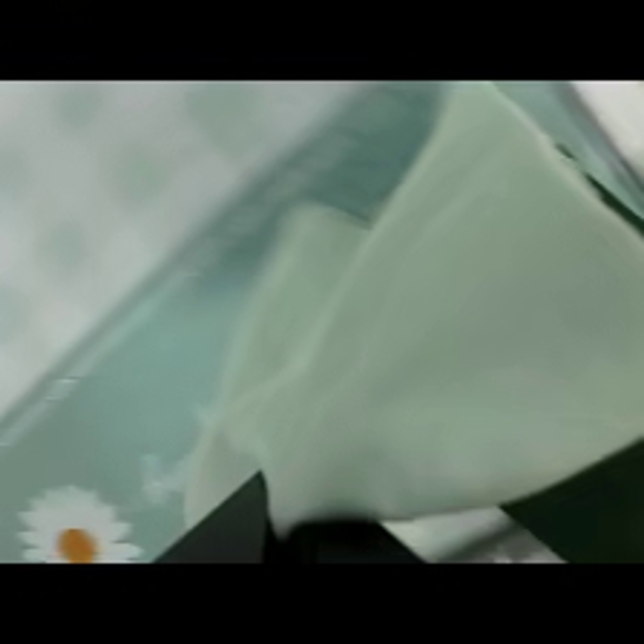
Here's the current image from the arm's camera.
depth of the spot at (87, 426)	22 inches
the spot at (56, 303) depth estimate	21 inches
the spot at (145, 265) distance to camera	20 inches
